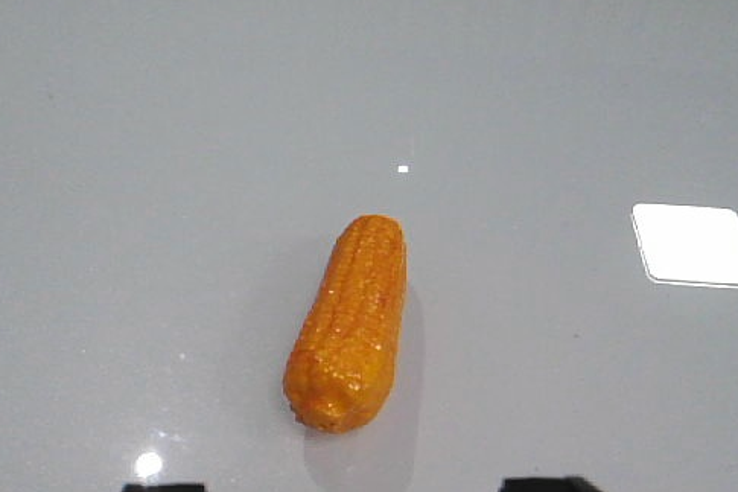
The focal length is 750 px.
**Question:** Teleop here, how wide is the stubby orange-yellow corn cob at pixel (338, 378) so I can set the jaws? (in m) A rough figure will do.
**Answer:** About 0.04 m across.

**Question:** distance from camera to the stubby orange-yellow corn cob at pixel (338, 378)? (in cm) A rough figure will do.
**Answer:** It's about 31 cm away.

